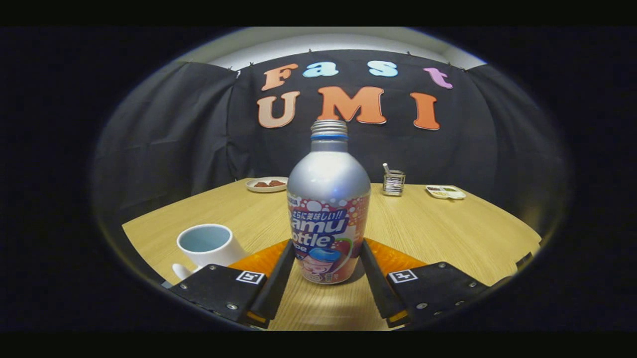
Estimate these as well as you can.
Q: If the white mug is towed to the left on screen, is it being pulled toward the silver aluminium bottle near [328, 180]?
A: No.
Q: If you're looking at the white mug in the image and want to look at the silver aluminium bottle near [328, 180] next, which way do you shift your gaze, left or right?
A: Right.
Q: Rebuilding this photo as paper cutout layers, should the white mug be placed behind the silver aluminium bottle near [328, 180]?
A: Yes.
